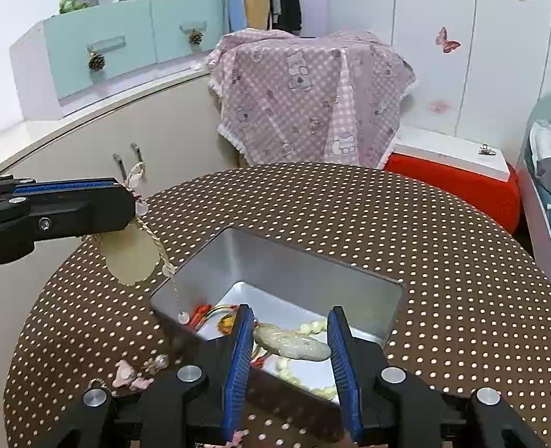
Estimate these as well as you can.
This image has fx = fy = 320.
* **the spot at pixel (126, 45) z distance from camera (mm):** 770
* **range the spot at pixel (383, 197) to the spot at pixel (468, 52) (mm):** 1325
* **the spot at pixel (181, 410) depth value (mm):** 62
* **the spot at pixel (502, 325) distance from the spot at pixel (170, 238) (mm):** 350
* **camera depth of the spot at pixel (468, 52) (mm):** 1138
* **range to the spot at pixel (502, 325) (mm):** 221
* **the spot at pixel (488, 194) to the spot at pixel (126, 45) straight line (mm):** 1462
